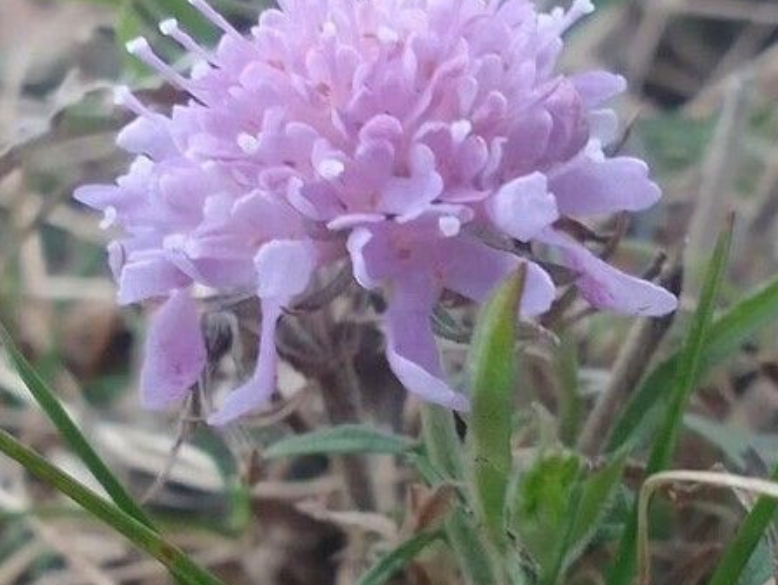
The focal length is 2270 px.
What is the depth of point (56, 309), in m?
0.240
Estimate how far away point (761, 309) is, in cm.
16.2
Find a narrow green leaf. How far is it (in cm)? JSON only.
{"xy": [630, 535], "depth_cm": 14.9}
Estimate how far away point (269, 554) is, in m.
0.189
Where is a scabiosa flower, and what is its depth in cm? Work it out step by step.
Location: (368, 163)
Edge pixels: (107, 220), (620, 89)
Size in pixels = √((620 - 107)² + (220 - 89)²) = 529 px
Physical size ≈ 3.2 cm
Depth = focal length × physical size / size in pixels = 2270 × 3.2 / 529 = 13.7 cm
